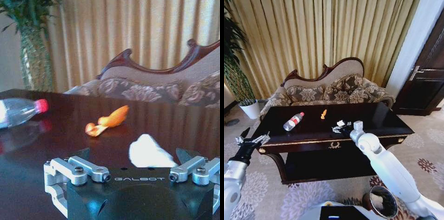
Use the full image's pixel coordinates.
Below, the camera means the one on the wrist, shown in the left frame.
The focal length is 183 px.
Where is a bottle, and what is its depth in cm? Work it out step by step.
Pixel: (5, 115)
Edges: (9, 98), (14, 126)
Size in the image = sqrt((14 - 9)^2 + (126 - 98)^2) = 28 px
Real size: about 6.3 cm
Depth = focal length * real size / size in the image = 183 * 6.3 / 28 = 41.2 cm
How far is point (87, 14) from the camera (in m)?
2.237
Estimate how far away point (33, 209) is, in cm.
21.5
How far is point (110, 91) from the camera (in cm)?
154.8
